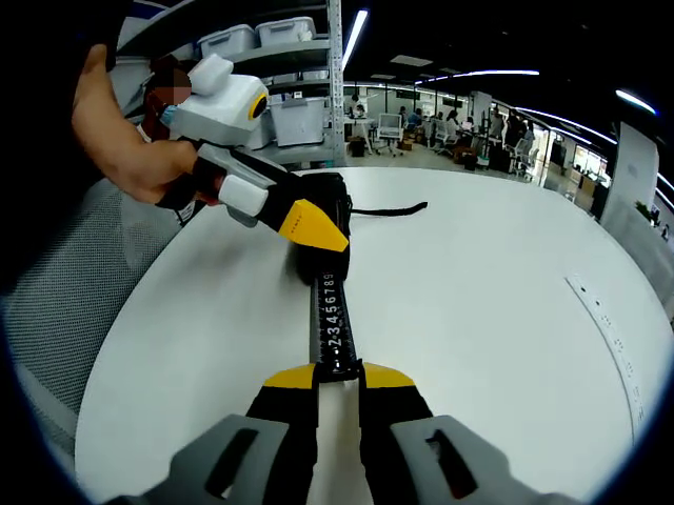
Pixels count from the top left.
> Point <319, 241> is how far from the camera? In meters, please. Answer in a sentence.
Relative to the camera, point <319, 241> sits at a depth of 0.167 m.
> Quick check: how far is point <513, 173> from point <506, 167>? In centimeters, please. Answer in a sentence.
The direct distance between point <513, 173> and point <506, 167> works out to 26.8 cm.
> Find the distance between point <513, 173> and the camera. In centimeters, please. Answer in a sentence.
Measured from the camera, point <513, 173> is 363.0 cm away.
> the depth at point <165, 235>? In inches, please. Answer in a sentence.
Seen from the camera, point <165, 235> lies at a depth of 11.6 in.
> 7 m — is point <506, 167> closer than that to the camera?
Yes
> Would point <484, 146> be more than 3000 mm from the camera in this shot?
Yes
